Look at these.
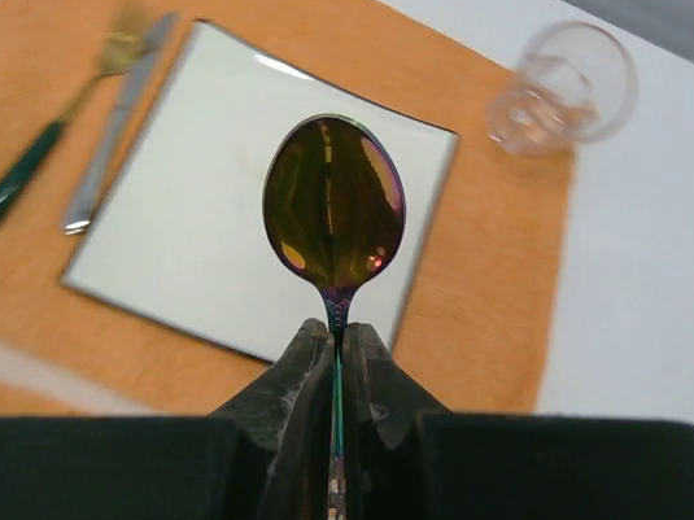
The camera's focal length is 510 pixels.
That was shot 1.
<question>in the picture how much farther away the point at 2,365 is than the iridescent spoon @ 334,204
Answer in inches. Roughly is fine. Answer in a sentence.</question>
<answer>The front-to-back separation from the iridescent spoon @ 334,204 back to the point at 2,365 is 7 inches.</answer>
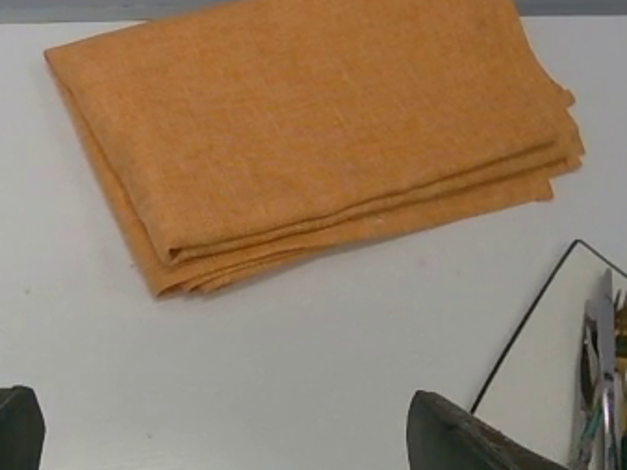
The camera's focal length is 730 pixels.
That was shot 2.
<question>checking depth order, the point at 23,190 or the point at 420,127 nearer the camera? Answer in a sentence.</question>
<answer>Of the point at 23,190 and the point at 420,127, the one in front from the camera's view is the point at 23,190.</answer>
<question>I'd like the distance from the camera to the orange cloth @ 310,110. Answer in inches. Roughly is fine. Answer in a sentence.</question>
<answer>The distance from the camera to the orange cloth @ 310,110 is 23 inches.</answer>
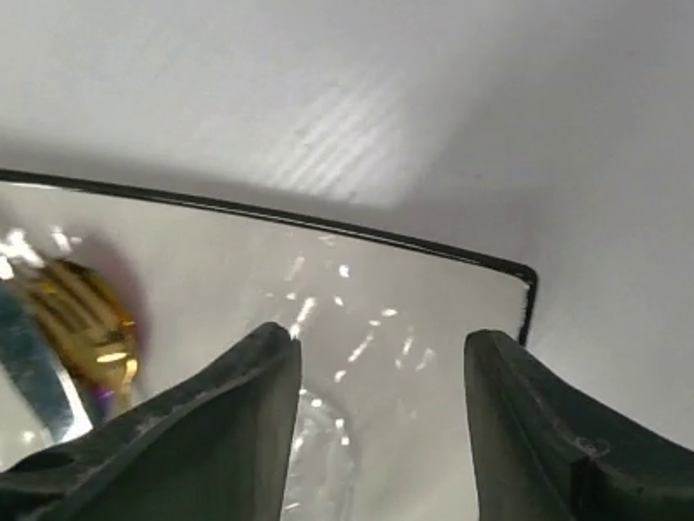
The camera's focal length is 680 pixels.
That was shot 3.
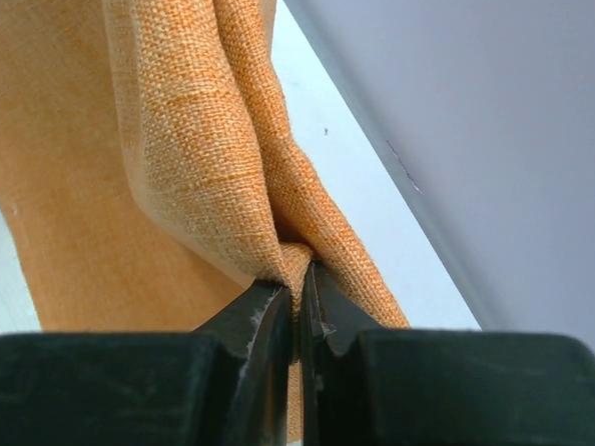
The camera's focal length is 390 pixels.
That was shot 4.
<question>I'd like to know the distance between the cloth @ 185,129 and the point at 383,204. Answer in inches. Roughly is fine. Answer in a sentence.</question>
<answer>The cloth @ 185,129 and the point at 383,204 sit about 20 inches from each other.</answer>
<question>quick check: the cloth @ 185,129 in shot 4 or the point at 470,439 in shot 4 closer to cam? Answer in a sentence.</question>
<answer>The cloth @ 185,129 in shot 4 and the point at 470,439 in shot 4 differ in depth, and the closer of them is the point at 470,439 in shot 4.</answer>
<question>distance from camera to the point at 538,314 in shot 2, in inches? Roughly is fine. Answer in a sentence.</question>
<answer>The point at 538,314 in shot 2 is at a depth of 23 inches.</answer>
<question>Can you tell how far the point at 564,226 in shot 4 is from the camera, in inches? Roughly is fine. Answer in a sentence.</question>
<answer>From where the picture was taken, the point at 564,226 in shot 4 is about 20 inches away.</answer>
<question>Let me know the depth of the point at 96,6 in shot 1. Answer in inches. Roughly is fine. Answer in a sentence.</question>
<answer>The distance from the camera to the point at 96,6 in shot 1 comes out to 14 inches.</answer>
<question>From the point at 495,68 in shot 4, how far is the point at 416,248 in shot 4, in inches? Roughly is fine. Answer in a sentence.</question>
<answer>The straight-line distance between the point at 495,68 in shot 4 and the point at 416,248 in shot 4 is 11 inches.</answer>
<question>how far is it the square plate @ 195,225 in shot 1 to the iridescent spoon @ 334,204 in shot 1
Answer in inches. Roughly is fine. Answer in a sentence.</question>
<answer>From the square plate @ 195,225 in shot 1 to the iridescent spoon @ 334,204 in shot 1 it is 10 inches.</answer>
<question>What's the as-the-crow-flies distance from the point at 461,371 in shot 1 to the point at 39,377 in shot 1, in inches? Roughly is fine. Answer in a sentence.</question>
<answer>The distance from the point at 461,371 in shot 1 to the point at 39,377 in shot 1 is 11 inches.</answer>
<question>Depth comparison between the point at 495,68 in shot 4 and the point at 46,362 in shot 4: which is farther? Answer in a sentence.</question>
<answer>Depth comparison of the point at 495,68 in shot 4 and the point at 46,362 in shot 4: the farther is the point at 495,68 in shot 4.</answer>
